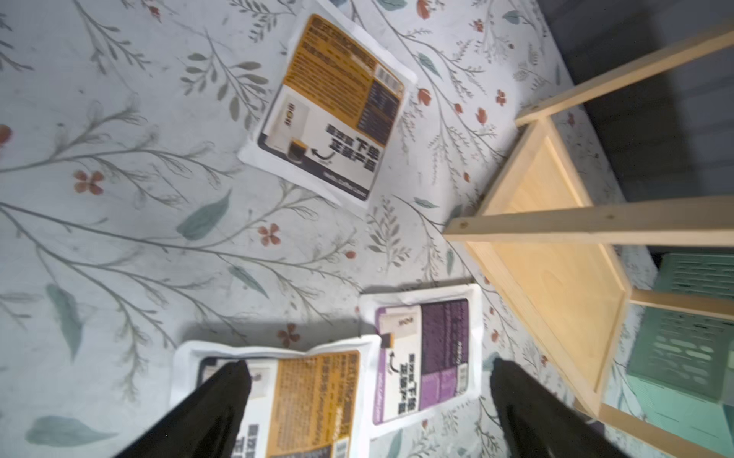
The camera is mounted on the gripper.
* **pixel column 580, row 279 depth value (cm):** 29.9
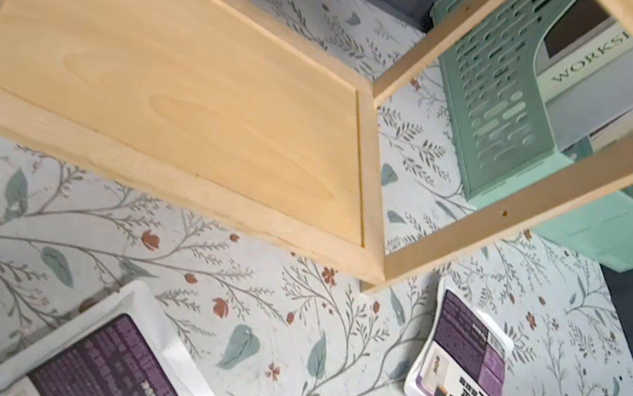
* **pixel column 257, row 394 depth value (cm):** 26.4
